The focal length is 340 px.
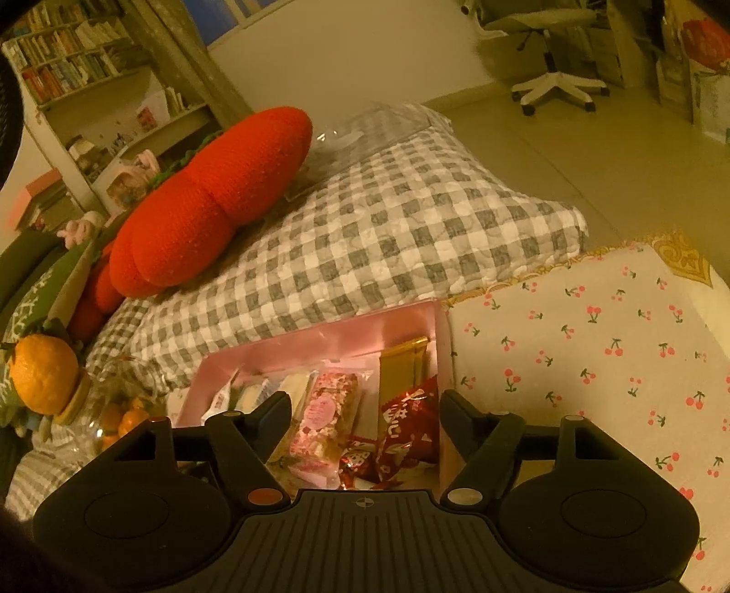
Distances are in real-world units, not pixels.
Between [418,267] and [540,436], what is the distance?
9.05 inches

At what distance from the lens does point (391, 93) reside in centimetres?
170.6

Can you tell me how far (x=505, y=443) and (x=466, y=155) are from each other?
389mm

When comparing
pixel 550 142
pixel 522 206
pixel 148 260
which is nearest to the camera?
pixel 522 206

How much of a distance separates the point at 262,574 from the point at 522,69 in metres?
2.25

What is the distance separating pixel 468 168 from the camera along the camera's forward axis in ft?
1.09

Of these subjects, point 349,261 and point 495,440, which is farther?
point 349,261

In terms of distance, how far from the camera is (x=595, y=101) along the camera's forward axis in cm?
114.8

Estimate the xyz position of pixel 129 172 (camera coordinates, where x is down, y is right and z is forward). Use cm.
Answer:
(-35.0, -58.0, 63.4)

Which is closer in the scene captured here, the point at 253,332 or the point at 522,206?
the point at 522,206

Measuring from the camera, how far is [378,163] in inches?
15.95

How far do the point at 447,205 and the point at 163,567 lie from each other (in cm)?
31.1

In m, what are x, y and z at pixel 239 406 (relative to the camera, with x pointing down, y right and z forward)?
(0.083, -0.114, 0.285)

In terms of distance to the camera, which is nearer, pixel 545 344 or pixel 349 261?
pixel 545 344

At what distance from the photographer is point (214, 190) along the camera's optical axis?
323mm

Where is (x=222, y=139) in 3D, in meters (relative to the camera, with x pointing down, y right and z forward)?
(-0.217, -0.178, 0.355)

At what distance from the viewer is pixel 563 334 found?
222mm

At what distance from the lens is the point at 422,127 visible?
0.45 m

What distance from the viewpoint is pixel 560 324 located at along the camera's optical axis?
229 millimetres

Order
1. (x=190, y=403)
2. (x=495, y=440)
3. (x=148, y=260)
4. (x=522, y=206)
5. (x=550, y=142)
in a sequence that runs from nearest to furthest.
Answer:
(x=495, y=440) < (x=522, y=206) < (x=190, y=403) < (x=148, y=260) < (x=550, y=142)

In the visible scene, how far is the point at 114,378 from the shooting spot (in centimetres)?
34.5

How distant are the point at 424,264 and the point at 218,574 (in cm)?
28.0

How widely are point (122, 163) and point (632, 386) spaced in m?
1.53
